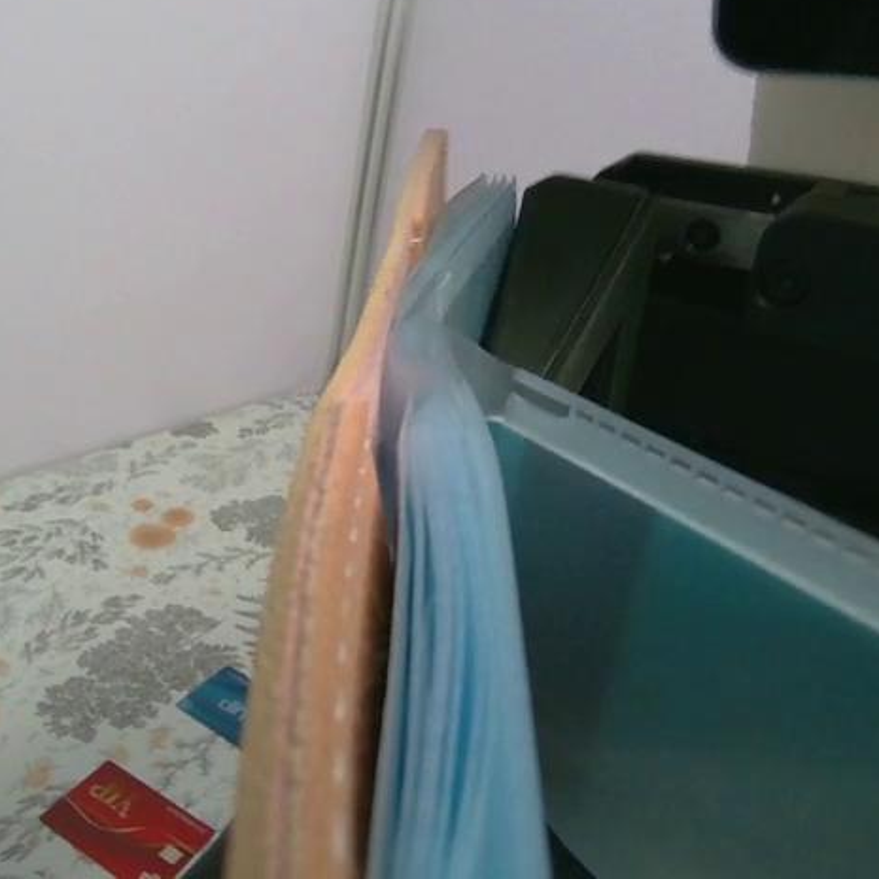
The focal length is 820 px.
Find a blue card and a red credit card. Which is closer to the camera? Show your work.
Blue card: at (214, 704), depth ~ 55.5 cm
Red credit card: at (135, 832), depth ~ 45.8 cm
Compare the depths: 45.8 < 55.5
Closer: red credit card
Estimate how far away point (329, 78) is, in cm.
92.0
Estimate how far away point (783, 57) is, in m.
0.124
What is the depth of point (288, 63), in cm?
86.4
